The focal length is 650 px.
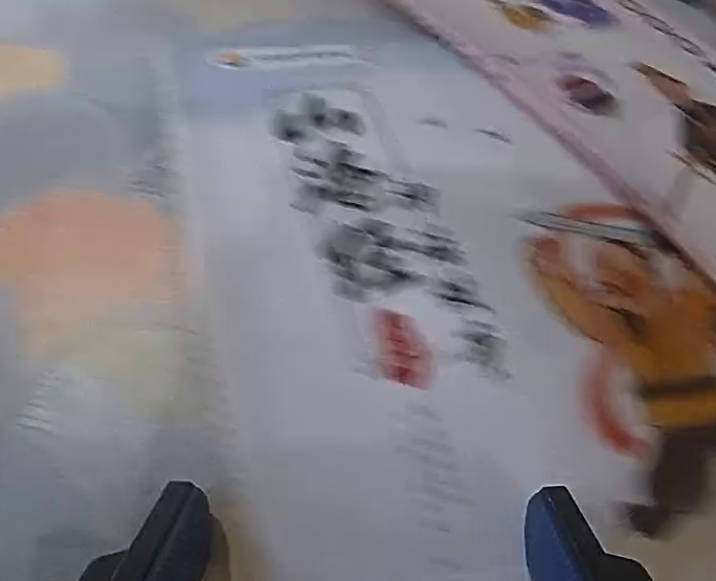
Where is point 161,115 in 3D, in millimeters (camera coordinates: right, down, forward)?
(-57, -52, 177)

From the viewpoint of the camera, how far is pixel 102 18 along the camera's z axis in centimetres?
20.7

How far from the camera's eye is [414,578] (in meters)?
0.115

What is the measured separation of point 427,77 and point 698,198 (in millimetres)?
102

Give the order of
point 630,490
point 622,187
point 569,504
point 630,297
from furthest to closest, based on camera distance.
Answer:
point 622,187 → point 630,297 → point 630,490 → point 569,504

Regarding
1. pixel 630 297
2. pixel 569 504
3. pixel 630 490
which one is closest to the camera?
pixel 569 504

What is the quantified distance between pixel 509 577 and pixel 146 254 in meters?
0.109

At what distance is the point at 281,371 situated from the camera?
0.446ft

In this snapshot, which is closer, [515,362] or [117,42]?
[515,362]

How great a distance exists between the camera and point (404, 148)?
18.7cm

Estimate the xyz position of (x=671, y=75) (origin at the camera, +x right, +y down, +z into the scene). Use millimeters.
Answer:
(134, -94, 243)

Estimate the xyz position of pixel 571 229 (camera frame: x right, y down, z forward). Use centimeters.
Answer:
(6.2, -1.8, 17.9)

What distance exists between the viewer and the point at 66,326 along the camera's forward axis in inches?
5.20

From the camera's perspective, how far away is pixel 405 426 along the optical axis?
13.4 centimetres

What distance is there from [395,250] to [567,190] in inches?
2.57

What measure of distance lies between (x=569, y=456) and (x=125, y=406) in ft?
0.321

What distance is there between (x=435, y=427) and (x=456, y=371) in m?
0.015

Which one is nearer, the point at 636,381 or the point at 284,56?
the point at 636,381

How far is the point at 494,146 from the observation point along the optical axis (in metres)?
0.196

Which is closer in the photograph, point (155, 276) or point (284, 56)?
point (155, 276)

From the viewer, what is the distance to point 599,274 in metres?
0.170

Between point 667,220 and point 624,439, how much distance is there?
0.265ft

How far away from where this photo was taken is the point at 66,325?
0.132 m
